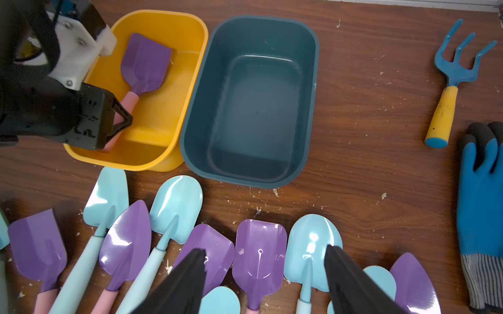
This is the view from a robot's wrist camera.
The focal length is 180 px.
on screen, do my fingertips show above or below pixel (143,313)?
In the photo, the fingertips are above pixel (143,313).
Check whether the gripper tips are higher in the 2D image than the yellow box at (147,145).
No.
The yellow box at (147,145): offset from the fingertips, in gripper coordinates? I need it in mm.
It's 200 millimetres to the left, 32 millimetres down and 221 millimetres forward.
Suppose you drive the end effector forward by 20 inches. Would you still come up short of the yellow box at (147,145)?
no
